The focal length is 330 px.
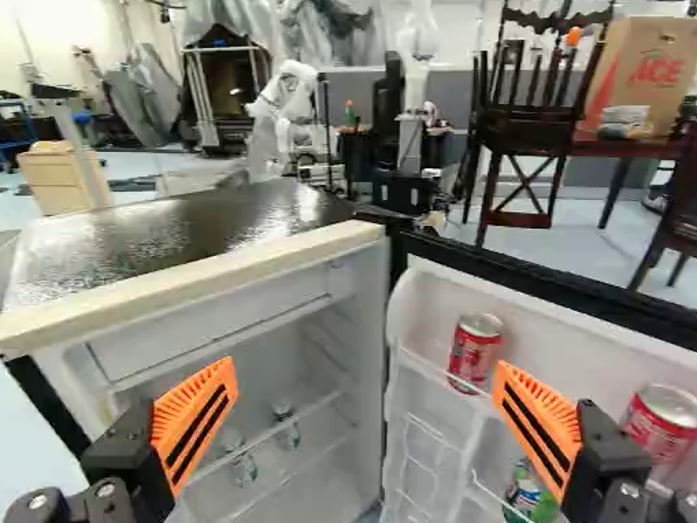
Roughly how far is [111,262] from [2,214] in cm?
454.0

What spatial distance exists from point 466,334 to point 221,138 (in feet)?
20.567

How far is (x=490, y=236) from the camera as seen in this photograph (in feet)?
8.452

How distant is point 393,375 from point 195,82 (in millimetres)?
5851

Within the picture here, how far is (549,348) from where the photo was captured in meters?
0.366

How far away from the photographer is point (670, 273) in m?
1.917

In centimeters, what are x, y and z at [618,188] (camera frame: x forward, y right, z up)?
(252.7, 216.0, 58.7)

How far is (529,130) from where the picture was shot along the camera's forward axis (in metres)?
1.791

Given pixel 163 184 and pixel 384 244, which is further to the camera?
pixel 163 184

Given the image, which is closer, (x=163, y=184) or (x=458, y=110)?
(x=458, y=110)

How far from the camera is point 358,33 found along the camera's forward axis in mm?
3816

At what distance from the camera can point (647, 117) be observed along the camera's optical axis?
5.741ft

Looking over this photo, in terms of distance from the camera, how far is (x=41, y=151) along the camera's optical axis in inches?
111.65

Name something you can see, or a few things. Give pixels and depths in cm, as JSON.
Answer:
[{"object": "hinge", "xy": [400, 226], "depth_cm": 48.4}]

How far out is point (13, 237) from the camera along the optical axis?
175.0 centimetres

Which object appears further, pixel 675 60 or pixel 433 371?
pixel 675 60

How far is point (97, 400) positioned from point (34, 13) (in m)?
8.949

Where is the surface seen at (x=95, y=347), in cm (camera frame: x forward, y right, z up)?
(37.8, -28.6, -9.8)
